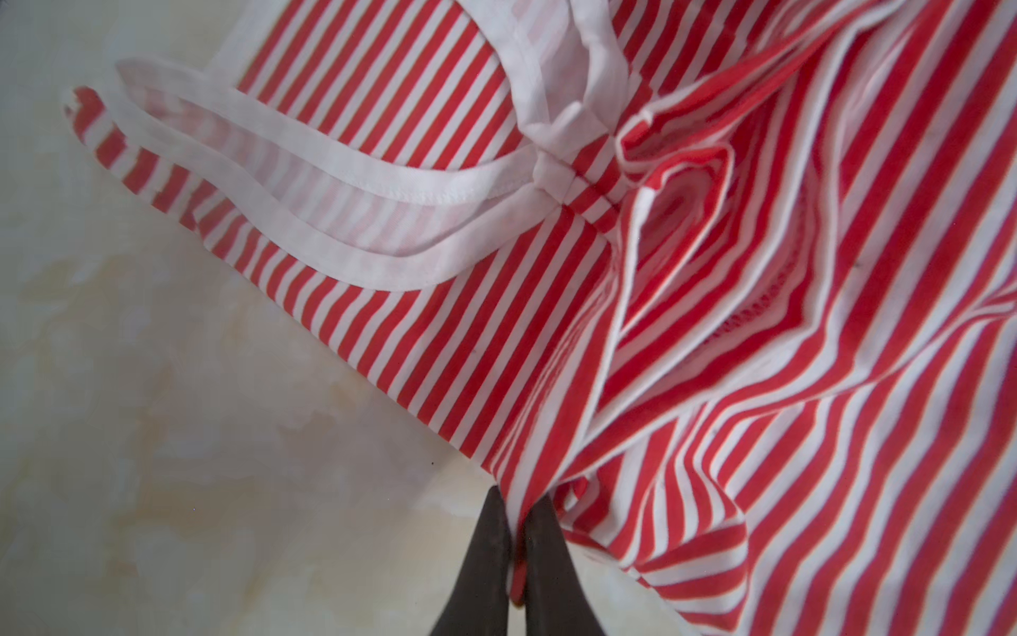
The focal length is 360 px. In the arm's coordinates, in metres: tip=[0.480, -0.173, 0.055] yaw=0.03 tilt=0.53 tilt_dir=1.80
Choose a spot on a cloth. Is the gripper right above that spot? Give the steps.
Cloth: at (552, 200)
Where the gripper would land: (521, 456)
Error right in the image ≈ 0.012 m
Error up in the image ≈ 0.090 m
Image right, in the arm's axes = (cos(yaw), sin(yaw)) = (cos(0.03), sin(0.03)) = (1.000, 0.030)
Image up, in the arm's axes = (-sin(yaw), cos(yaw)) = (-0.030, 1.000)
Move = error right × image right + error up × image up = 0.012 × (1.000, 0.030) + 0.090 × (-0.030, 1.000) = (0.009, 0.090) m
Target = tip + move = (0.480, -0.173) + (0.009, 0.090) = (0.489, -0.083) m
Length of the move = √(0.009² + 0.090²) = 0.090 m
Lined up (within 0.02 m)? 0.090 ≥ 0.02, so no
